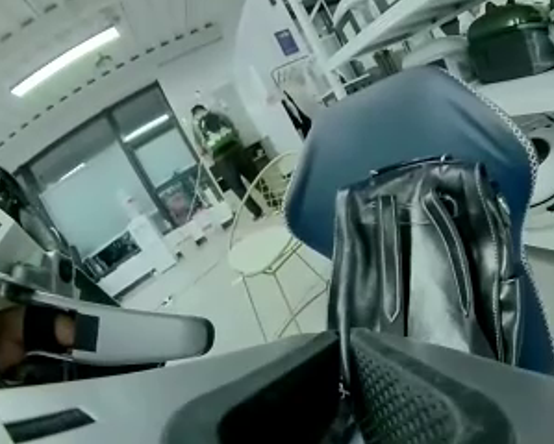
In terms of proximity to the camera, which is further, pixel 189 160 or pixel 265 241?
pixel 189 160

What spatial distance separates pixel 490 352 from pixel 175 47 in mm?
4744

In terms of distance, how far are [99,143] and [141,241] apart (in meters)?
1.612

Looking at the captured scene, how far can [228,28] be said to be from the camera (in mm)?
3866

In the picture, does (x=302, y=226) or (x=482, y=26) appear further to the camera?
(x=482, y=26)

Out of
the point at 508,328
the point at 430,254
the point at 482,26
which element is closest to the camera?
the point at 508,328

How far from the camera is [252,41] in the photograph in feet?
13.464

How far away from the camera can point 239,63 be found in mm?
4159

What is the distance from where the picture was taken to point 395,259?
1.112 feet

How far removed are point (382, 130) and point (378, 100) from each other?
5.6 cm

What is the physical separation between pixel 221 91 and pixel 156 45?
1.179 meters

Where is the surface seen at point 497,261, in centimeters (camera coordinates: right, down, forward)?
(23.1, 4.8, 24.0)

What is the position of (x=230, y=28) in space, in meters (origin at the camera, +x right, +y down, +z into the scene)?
(-0.845, -2.963, 3.857)

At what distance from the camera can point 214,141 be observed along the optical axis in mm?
3943

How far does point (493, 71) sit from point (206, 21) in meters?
4.116

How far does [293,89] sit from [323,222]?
4374 mm

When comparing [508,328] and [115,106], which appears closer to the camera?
[508,328]

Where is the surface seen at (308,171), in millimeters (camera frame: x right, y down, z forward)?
(61, -101, 551)

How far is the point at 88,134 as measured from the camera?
392.5 cm

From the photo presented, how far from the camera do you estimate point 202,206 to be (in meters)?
4.476

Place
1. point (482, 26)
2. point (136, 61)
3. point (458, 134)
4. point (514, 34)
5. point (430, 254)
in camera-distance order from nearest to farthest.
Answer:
point (430, 254) → point (458, 134) → point (514, 34) → point (482, 26) → point (136, 61)

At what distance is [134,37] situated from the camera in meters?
3.093

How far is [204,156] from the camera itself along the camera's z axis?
4167 millimetres
